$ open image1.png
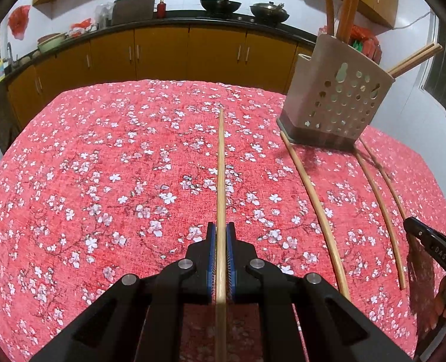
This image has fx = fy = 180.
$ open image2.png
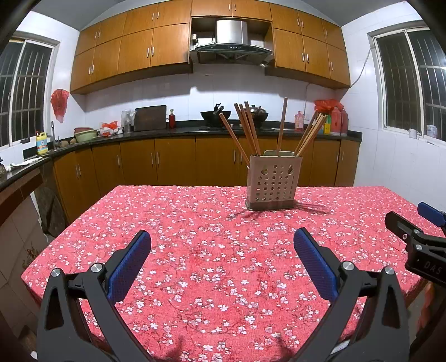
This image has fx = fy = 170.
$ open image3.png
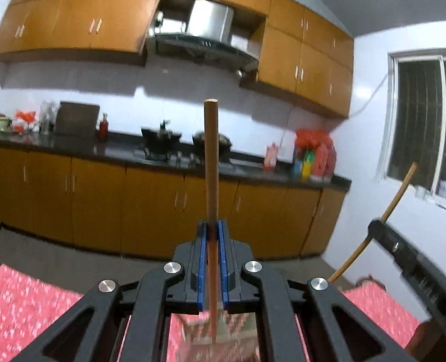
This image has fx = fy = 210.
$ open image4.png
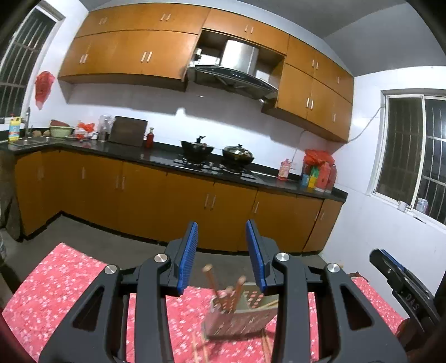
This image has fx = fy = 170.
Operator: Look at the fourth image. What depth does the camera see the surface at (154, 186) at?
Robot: 50.6 inches.
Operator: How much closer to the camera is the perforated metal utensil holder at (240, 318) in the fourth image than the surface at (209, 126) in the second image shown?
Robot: 59.5 inches.
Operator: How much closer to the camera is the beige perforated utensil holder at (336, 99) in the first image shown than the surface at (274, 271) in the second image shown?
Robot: 2.8 inches.
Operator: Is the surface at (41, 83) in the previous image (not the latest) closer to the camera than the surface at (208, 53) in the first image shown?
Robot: Nope.
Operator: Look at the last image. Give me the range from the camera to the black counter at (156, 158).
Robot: 53.0 inches.
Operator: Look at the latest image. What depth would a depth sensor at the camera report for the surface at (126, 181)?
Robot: 48.6 inches.
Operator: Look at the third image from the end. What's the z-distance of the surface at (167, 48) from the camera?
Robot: 52.0 inches.
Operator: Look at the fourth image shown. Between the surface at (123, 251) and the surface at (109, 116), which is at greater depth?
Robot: The surface at (109, 116).
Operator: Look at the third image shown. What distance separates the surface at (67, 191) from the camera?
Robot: 44.2 inches.
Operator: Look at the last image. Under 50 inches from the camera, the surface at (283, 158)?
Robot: Nope.
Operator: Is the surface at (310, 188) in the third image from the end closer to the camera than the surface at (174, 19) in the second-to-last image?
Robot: Yep.
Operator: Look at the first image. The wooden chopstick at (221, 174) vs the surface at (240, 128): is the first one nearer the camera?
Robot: Yep.
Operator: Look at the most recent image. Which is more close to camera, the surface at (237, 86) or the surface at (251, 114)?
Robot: The surface at (237, 86).
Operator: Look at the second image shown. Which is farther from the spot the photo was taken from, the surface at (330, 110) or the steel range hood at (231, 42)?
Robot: The surface at (330, 110).
